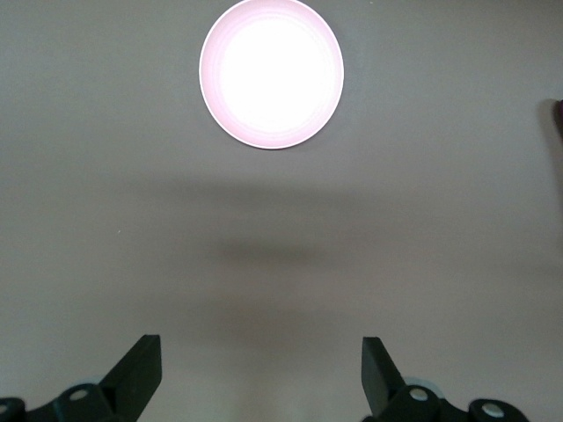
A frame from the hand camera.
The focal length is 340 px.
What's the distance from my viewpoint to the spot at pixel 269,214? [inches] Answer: 21.0 in
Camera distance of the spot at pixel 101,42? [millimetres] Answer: 471 mm
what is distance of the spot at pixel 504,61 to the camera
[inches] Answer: 19.2 in
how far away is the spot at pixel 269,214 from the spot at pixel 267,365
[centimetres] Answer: 26.9 cm
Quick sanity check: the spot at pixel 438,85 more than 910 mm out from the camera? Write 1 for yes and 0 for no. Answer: 0
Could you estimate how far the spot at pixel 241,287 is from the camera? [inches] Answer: 22.0 in
